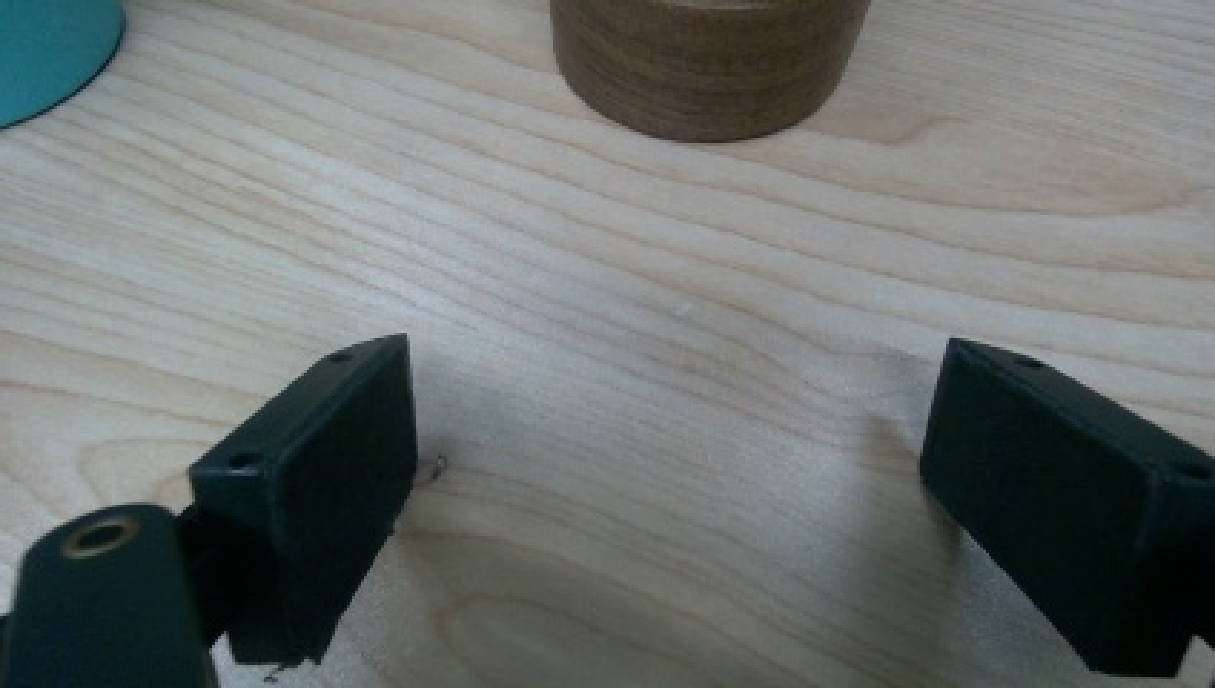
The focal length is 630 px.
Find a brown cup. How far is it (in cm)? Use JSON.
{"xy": [709, 55], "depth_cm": 11.4}
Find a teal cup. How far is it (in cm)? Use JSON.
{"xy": [50, 50], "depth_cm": 13.5}
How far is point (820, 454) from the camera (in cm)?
10.2
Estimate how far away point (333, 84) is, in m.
0.143
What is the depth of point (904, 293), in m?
0.116
